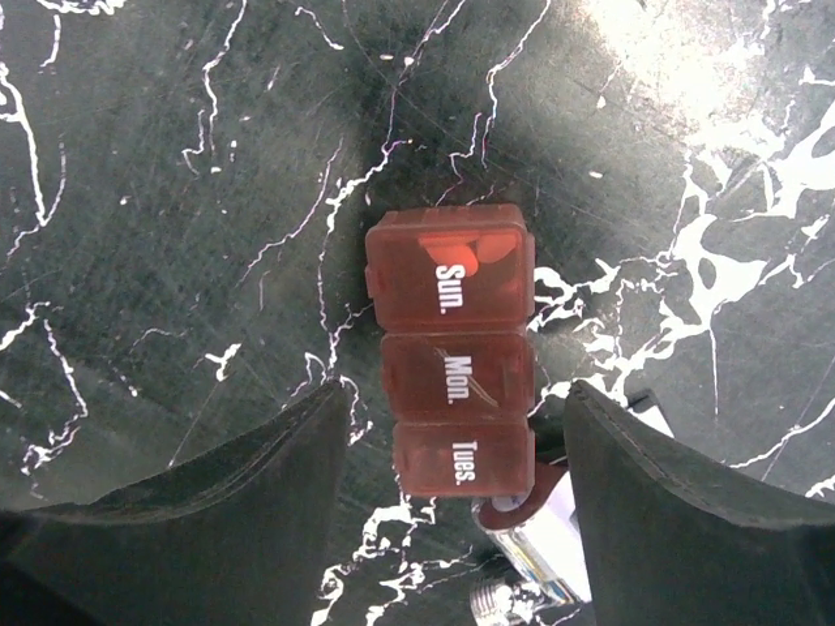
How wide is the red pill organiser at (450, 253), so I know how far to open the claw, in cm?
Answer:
3.8 cm
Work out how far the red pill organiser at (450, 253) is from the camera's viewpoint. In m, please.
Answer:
0.133 m
